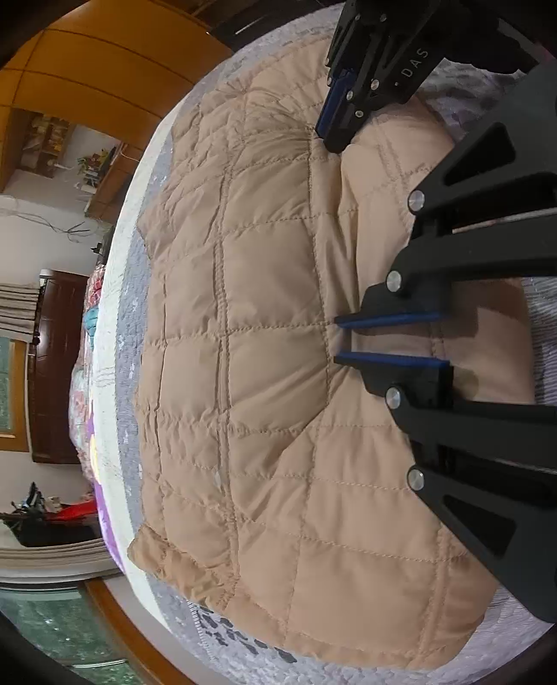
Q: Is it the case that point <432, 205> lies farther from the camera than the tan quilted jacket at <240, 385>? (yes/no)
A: no
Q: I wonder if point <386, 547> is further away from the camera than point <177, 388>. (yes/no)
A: no
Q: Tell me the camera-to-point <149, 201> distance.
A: ~366 mm
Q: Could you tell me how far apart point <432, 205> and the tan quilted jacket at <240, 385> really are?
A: ~110 mm
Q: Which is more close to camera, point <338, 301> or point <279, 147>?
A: point <338, 301>
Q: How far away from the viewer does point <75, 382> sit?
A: ~1667 mm
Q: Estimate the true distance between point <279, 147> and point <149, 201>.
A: ~337 mm
